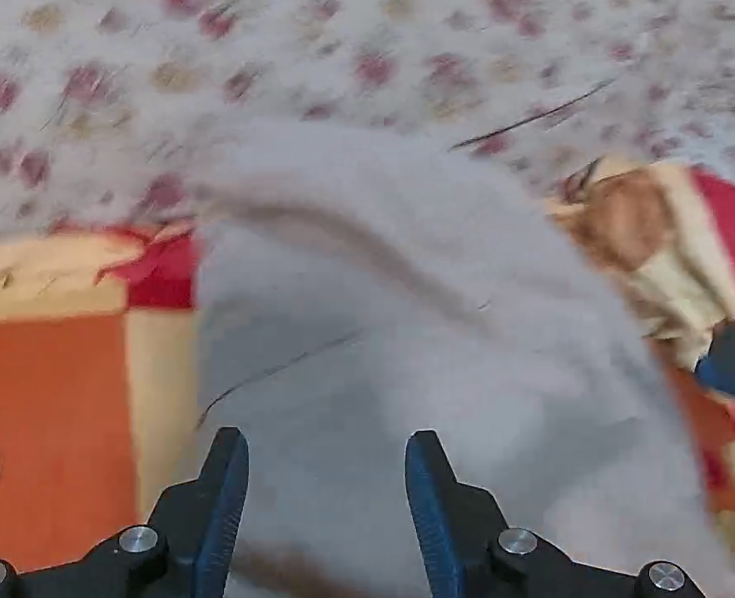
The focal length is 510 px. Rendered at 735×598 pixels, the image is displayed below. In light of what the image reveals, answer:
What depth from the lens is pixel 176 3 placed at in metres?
0.283

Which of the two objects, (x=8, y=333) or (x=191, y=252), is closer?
(x=8, y=333)

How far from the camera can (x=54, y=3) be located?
0.250 meters

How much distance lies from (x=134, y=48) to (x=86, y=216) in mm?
120

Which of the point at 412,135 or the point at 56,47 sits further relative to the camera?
the point at 412,135

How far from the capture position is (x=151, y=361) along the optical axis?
26.9 centimetres

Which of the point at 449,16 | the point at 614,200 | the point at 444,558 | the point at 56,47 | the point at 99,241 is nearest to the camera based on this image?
the point at 444,558

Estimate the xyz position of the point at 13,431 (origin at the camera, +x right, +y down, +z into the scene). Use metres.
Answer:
(-0.187, 0.069, 0.219)

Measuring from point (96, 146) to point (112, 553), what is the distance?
29.9cm

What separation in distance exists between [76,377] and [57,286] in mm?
84

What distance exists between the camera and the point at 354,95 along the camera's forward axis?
1.139 ft

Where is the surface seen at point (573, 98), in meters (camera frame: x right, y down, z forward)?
(0.188, -0.180, 0.413)

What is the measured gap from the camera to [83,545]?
7.44 inches

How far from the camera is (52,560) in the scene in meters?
0.180

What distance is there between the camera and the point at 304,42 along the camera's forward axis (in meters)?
0.323

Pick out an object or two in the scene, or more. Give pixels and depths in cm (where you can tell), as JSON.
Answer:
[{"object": "floral quilt", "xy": [162, 30], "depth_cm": 28.5}, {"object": "grey garment", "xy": [415, 380]}]

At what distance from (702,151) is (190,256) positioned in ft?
1.671

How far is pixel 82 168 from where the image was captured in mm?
296
